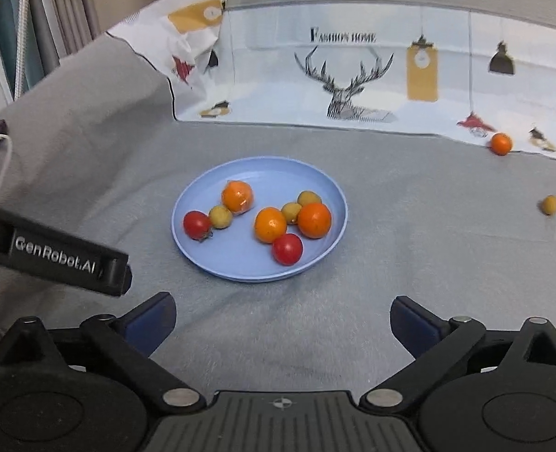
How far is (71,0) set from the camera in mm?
722

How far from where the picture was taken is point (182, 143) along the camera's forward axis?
0.538 metres

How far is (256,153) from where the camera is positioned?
0.503 metres

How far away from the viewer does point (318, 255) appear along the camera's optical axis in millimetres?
346

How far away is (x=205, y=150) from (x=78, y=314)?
311 mm

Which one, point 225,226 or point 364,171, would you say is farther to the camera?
point 364,171

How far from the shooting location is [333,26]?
0.575 metres

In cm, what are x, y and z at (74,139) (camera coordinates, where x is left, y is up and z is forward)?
(25.8, 10.7, 37.3)

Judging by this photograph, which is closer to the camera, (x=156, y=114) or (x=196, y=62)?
(x=156, y=114)

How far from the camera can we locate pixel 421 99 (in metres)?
0.578

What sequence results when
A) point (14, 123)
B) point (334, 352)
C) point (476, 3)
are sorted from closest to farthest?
point (334, 352) → point (14, 123) → point (476, 3)

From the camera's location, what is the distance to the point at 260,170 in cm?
45.2

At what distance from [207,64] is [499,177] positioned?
58.9cm

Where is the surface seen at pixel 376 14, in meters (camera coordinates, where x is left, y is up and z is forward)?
(-0.184, 0.396, 0.541)

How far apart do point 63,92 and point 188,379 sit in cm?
40.0

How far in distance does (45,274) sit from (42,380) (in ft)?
0.269

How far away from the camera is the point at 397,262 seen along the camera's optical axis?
34.2 cm

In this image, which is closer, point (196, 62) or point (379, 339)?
point (379, 339)

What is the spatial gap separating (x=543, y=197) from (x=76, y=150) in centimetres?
63.9

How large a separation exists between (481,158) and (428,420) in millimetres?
520

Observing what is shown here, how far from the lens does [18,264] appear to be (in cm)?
10.7

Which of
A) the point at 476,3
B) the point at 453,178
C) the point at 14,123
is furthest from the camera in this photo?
the point at 476,3

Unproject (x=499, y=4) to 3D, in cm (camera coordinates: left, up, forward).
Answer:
(-42.0, 41.7, 45.1)
